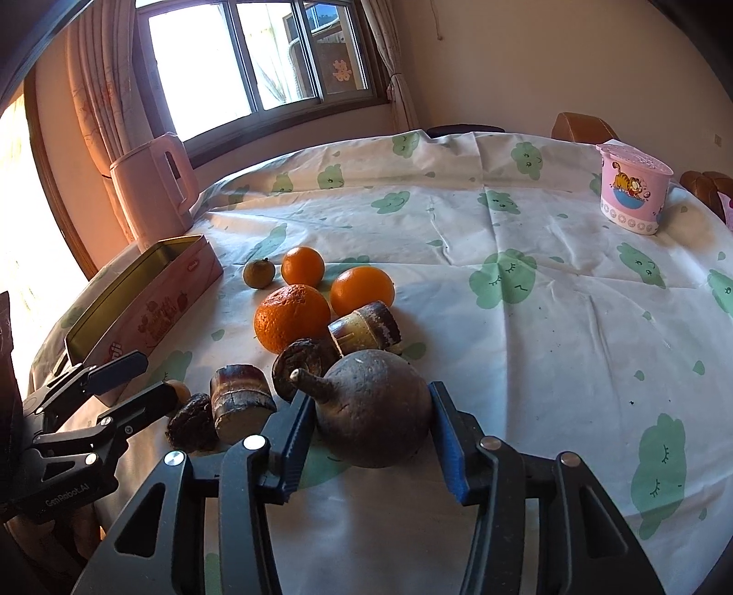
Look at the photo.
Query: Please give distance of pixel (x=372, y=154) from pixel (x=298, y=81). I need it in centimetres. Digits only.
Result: 165.0
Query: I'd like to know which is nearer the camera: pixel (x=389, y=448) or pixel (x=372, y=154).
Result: pixel (x=389, y=448)
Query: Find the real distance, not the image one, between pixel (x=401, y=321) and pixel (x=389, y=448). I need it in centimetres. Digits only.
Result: 9.4
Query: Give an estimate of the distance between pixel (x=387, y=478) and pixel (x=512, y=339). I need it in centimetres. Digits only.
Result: 9.8
